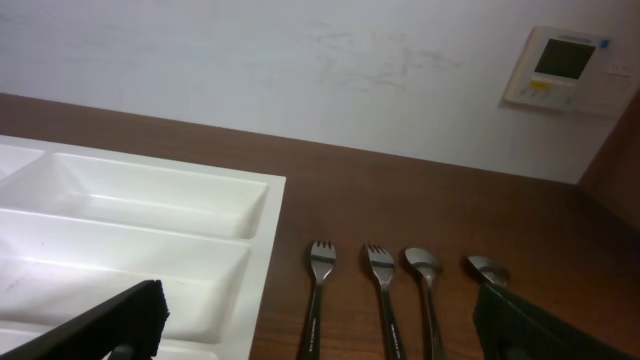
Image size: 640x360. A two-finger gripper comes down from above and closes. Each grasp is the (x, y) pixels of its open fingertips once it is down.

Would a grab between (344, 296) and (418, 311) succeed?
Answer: No

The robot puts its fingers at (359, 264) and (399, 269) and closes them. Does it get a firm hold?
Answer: Yes

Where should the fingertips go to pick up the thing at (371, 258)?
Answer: [[350, 270], [411, 279]]

